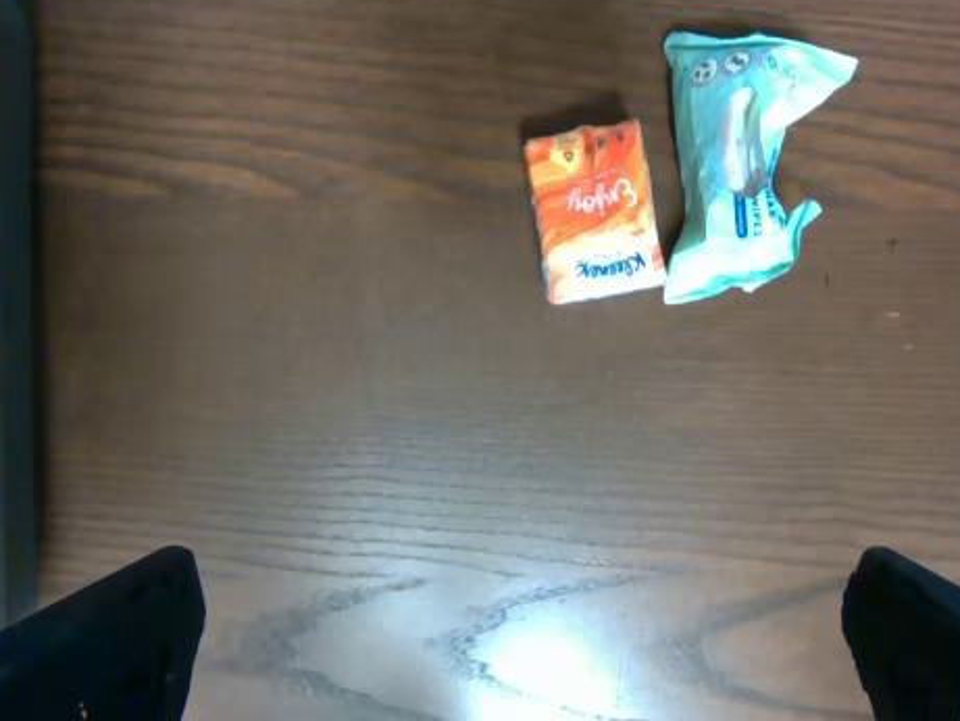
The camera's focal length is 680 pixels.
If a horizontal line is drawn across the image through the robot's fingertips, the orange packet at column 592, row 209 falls above it.
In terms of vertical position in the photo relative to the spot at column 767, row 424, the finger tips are further down.
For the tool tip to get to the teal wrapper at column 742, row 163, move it 0.093 m to the right, 0.016 m up and 0.221 m forward.
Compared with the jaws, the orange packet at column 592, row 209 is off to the right.
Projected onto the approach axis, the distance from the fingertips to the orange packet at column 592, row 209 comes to 0.217 m.
